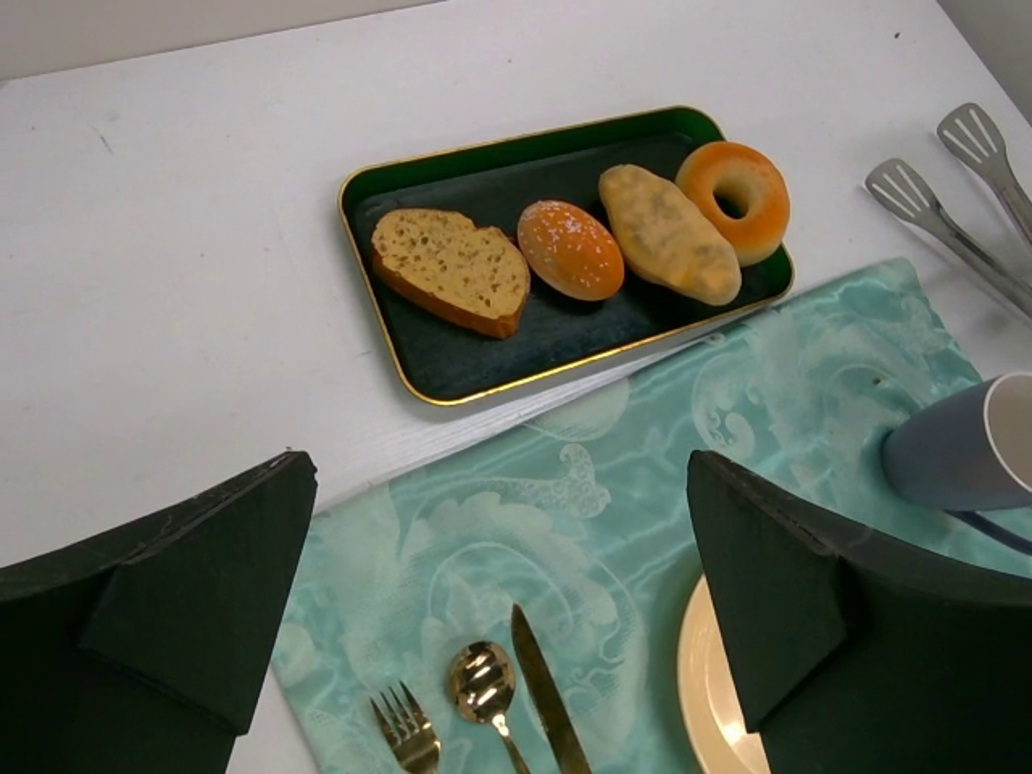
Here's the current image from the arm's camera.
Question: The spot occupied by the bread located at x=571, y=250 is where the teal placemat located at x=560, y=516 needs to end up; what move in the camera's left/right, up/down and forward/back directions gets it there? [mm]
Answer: 9 mm right, 173 mm up, 16 mm forward

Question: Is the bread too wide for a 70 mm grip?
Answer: nope

